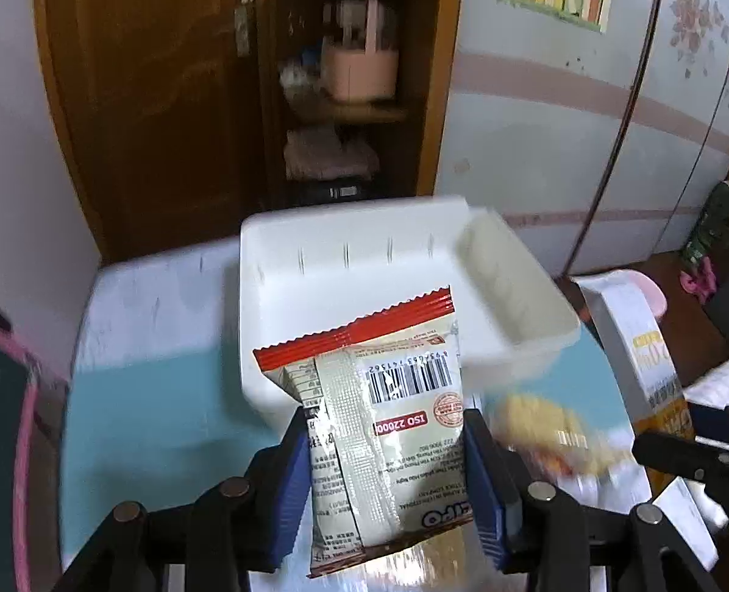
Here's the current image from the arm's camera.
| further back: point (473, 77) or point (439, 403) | point (473, 77) |
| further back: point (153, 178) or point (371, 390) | point (153, 178) |
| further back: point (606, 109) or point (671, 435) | point (606, 109) |
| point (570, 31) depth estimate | 0.727 m |
